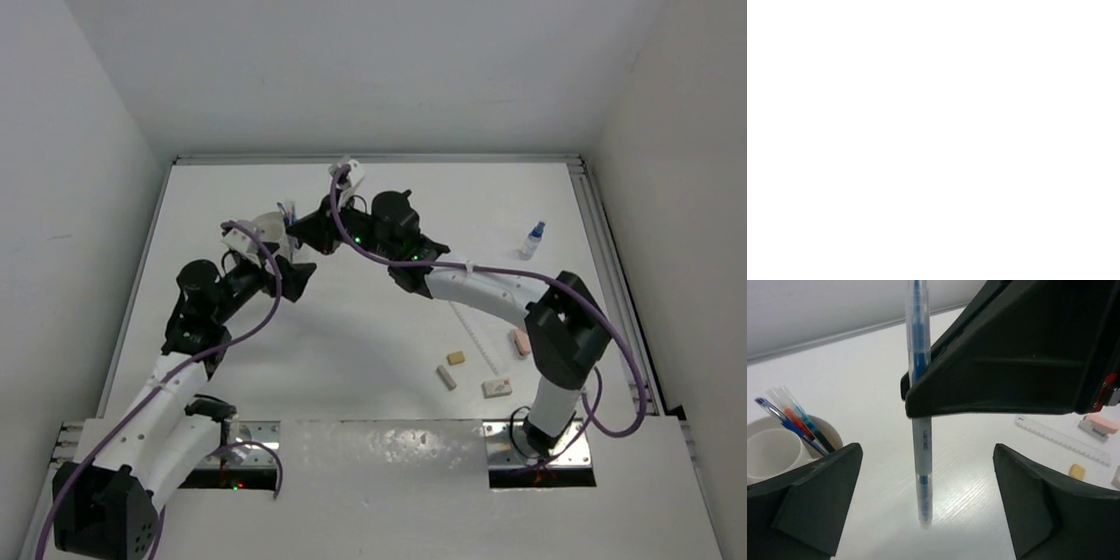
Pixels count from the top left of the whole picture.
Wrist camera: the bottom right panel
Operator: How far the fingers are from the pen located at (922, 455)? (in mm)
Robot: The pen located at (922, 455) sits 33 mm from the gripper's fingertips.
